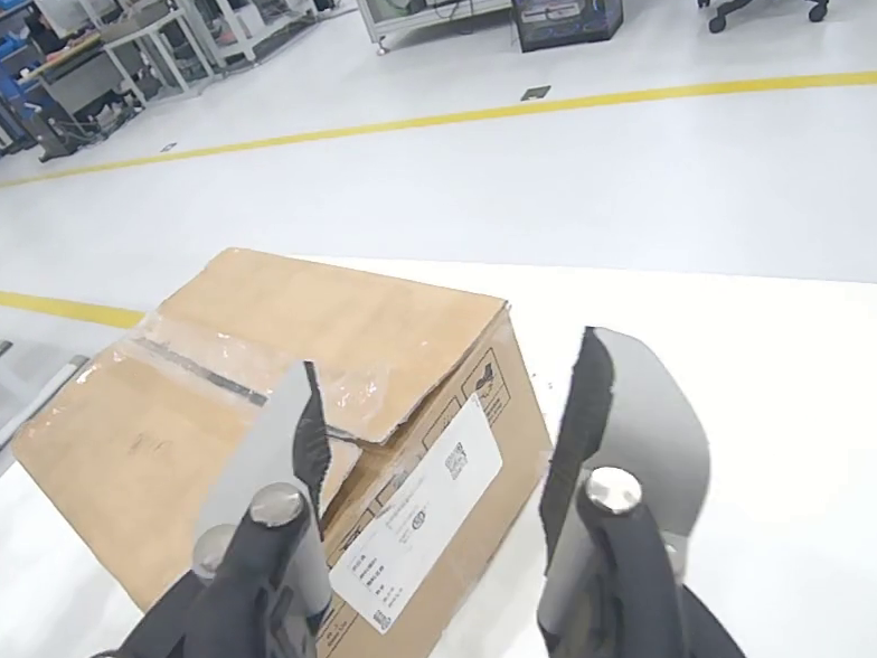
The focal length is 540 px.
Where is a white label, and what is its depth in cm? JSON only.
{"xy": [423, 509], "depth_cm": 30.4}
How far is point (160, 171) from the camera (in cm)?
331.2
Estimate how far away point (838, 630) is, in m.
0.29
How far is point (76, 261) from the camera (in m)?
2.76
